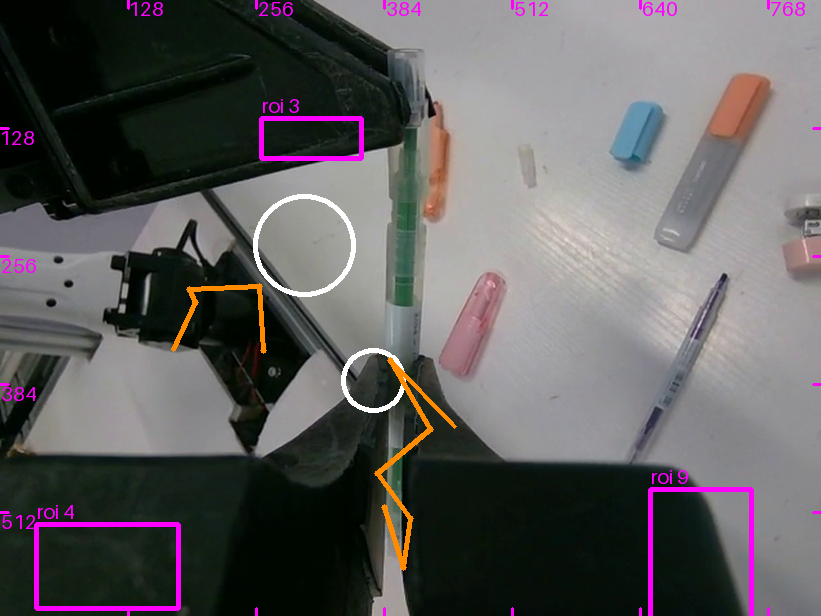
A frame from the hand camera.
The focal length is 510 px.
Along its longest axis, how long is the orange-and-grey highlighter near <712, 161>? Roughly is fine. approx. 12 centimeters
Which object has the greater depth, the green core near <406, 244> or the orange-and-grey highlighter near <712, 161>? the orange-and-grey highlighter
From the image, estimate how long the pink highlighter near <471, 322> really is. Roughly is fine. approx. 9 centimeters
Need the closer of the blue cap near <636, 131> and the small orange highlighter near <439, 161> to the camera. the blue cap
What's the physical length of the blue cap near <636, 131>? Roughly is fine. approx. 4 centimeters
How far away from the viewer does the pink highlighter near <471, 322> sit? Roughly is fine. approx. 40 centimeters
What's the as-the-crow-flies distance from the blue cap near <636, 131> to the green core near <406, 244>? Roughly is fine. approx. 29 centimeters
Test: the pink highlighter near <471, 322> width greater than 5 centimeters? no
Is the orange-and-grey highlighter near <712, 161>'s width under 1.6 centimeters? no
